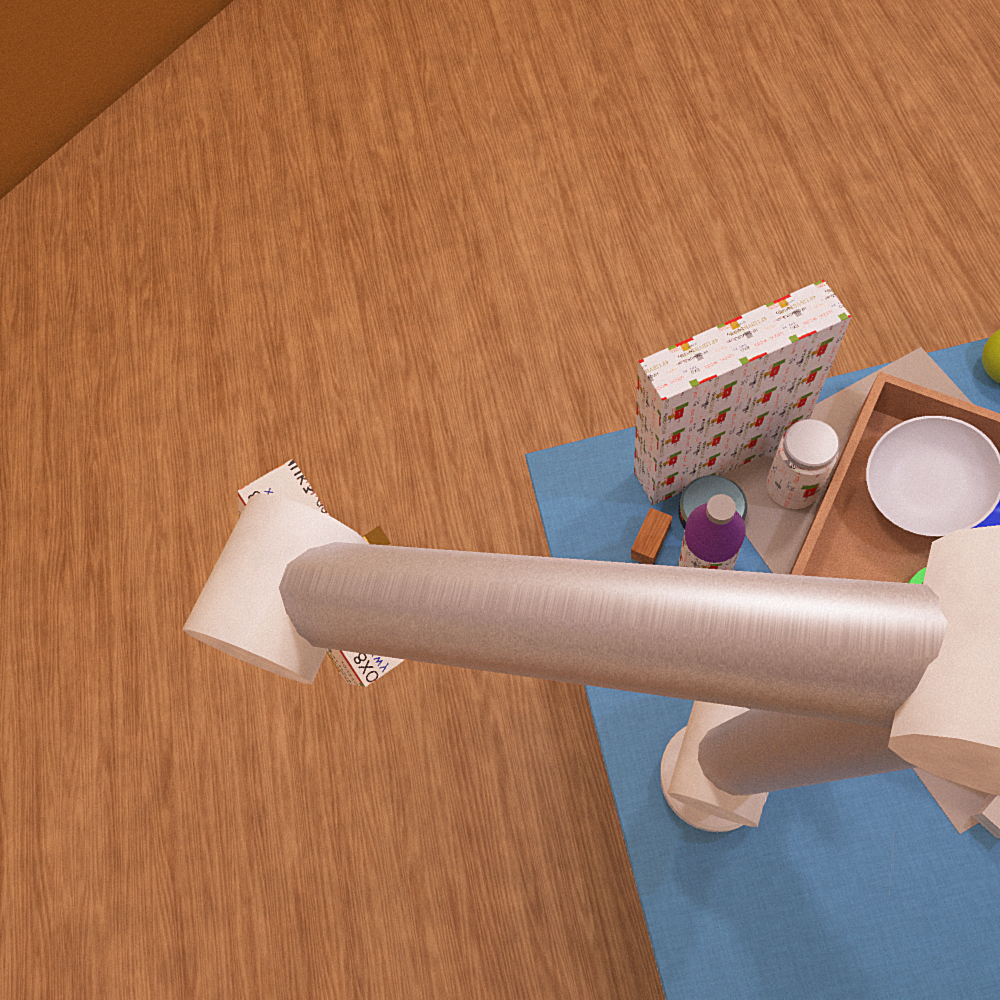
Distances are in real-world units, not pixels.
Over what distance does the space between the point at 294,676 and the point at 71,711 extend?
154.3cm

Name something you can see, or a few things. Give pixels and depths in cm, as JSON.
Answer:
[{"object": "jar", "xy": [802, 463], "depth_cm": 105.5}, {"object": "box", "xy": [733, 389], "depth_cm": 98.7}]

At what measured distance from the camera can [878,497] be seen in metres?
1.112

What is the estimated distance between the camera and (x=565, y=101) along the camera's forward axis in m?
2.426

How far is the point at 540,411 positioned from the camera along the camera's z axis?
2.056 meters

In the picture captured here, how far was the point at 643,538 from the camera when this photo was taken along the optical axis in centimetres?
114.4

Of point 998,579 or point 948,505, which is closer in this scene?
point 998,579

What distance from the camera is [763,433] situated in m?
1.135

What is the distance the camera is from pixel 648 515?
1.156m

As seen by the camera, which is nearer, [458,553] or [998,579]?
[998,579]

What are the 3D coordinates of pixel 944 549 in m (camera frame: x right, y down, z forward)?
(0.213, 0.024, 0.430)

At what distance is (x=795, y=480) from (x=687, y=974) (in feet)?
1.881

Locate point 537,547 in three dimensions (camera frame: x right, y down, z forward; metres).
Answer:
(0.080, 0.102, 1.925)

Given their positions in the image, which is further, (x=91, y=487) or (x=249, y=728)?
(x=91, y=487)

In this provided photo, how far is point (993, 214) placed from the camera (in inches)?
83.50

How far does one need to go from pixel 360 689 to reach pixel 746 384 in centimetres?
114.7

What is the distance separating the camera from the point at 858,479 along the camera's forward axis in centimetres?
117.2

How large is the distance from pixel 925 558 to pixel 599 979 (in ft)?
3.189
